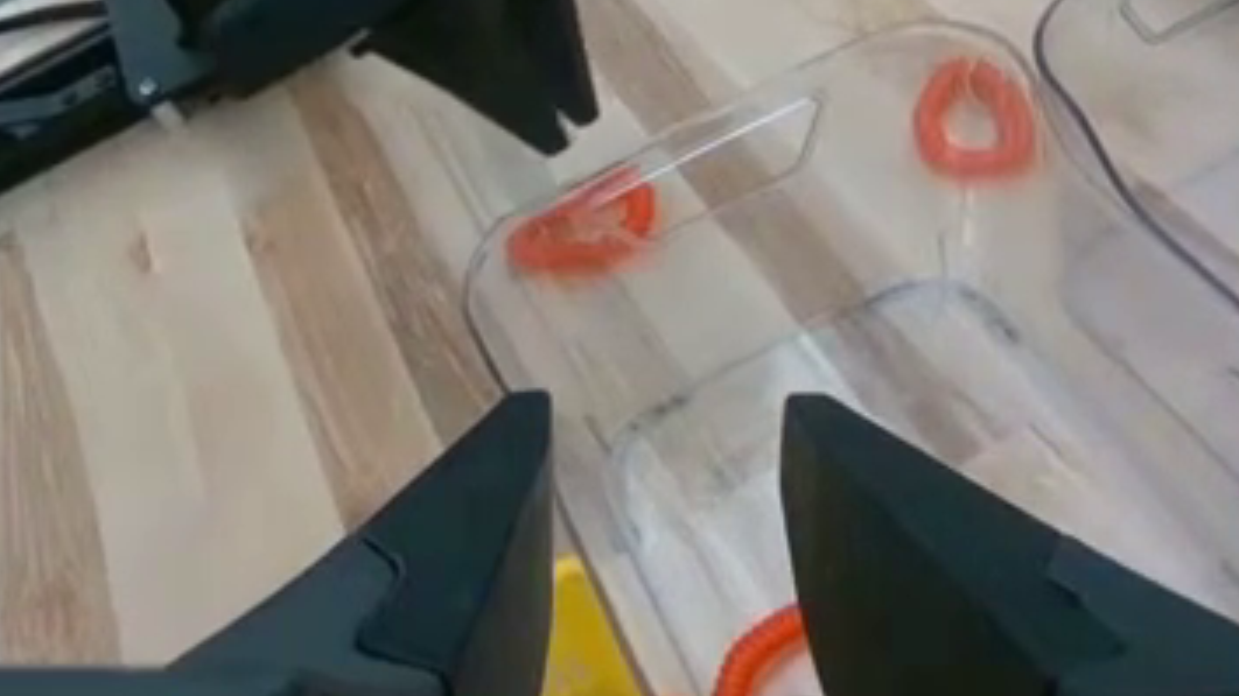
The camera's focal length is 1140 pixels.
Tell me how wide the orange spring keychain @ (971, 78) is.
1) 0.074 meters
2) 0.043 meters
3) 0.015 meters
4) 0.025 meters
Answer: 2) 0.043 meters
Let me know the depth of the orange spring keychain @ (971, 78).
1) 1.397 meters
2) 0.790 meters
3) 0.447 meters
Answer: 3) 0.447 meters
